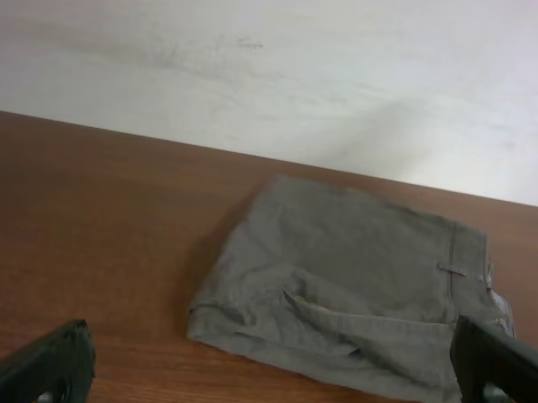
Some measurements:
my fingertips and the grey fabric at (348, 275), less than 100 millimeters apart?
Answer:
no
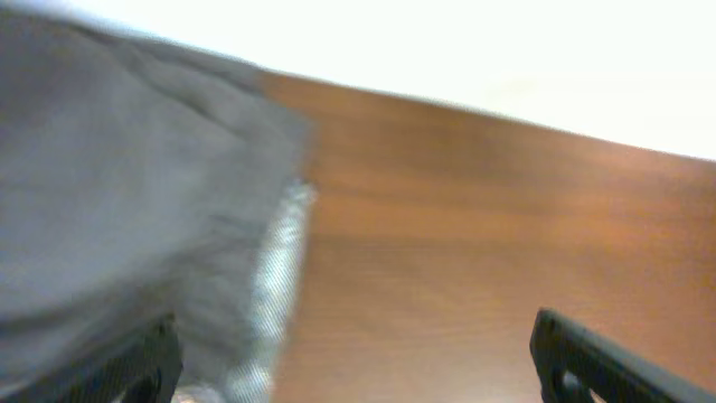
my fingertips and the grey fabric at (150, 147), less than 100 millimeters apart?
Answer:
no
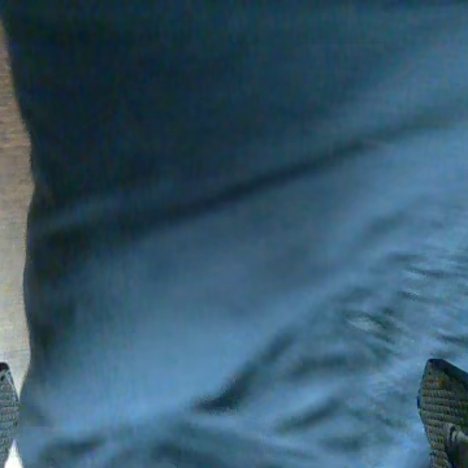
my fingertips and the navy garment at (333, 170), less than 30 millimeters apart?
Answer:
no
